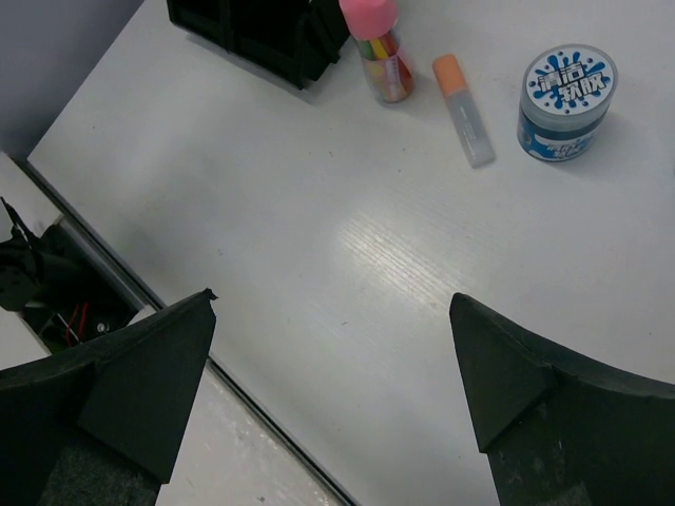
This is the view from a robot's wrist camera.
fingertip-to-stubby pink-capped tube at (371, 18) distance = 0.265 meters
